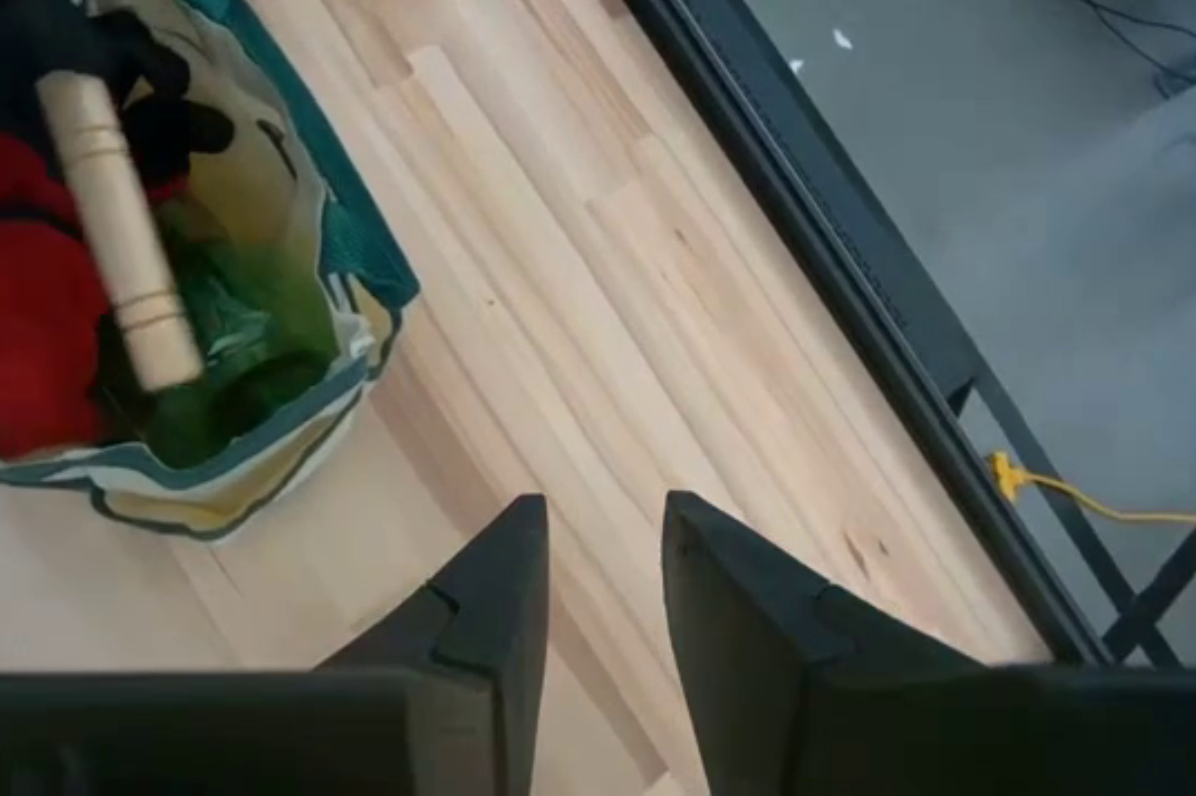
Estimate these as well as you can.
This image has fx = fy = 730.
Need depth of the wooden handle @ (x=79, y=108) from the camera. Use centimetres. Around 21.5 centimetres.
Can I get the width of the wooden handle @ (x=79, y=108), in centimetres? Around 1.9 centimetres.
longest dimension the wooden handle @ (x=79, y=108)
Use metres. Around 0.097 metres.
